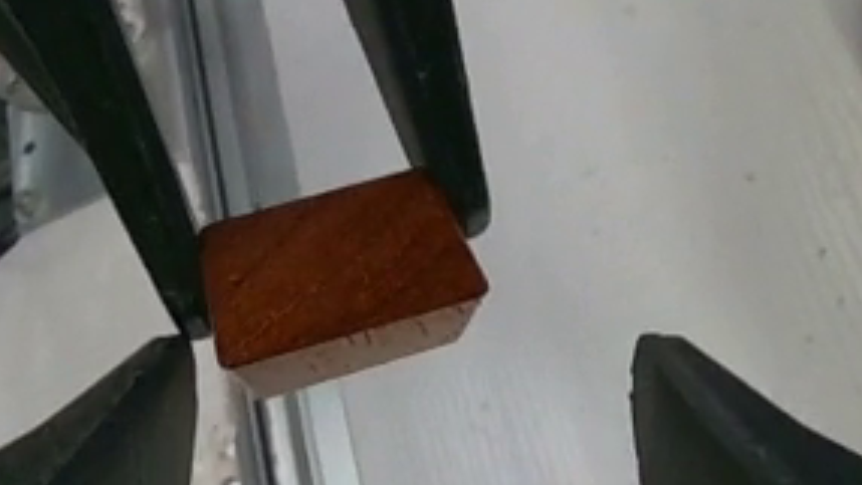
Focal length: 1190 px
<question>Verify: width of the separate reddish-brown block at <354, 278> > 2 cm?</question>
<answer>yes</answer>
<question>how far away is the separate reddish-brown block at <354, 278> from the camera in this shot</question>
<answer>14.5 cm</answer>
